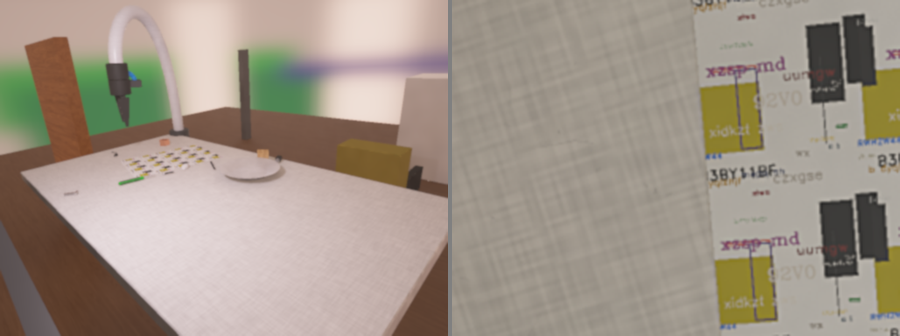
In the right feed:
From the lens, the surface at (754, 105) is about 0.238 metres away.
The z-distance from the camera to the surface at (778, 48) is 0.236 metres.
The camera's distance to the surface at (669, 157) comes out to 0.239 metres.
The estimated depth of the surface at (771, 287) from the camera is 0.245 metres.
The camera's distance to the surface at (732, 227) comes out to 0.242 metres.
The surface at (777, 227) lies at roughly 0.242 metres from the camera.
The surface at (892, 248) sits 0.245 metres from the camera.
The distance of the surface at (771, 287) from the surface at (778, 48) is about 0.085 metres.
